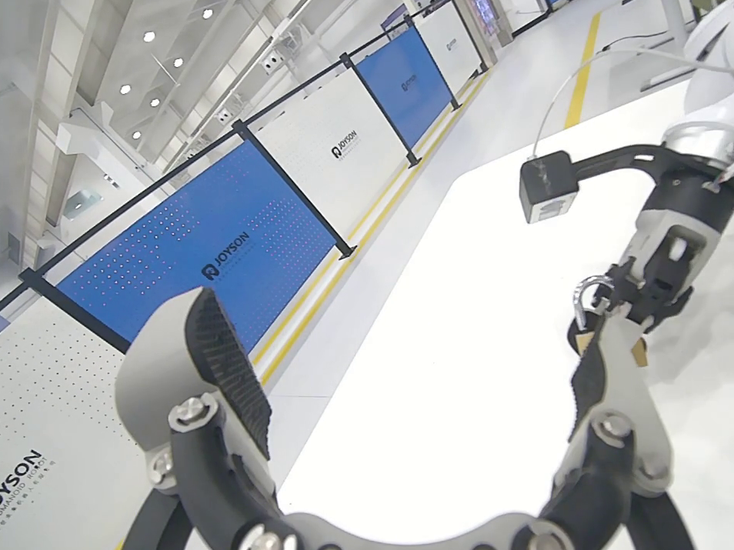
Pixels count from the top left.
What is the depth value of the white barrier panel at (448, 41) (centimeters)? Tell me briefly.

Roughly 445.5 cm from the viewpoint.

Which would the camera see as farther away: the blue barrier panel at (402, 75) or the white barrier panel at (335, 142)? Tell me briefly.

The blue barrier panel.

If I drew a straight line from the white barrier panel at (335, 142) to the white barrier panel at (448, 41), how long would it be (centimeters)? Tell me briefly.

About 262.9 cm apart.

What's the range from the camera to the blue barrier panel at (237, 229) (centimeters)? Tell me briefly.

Close to 226.6 cm.

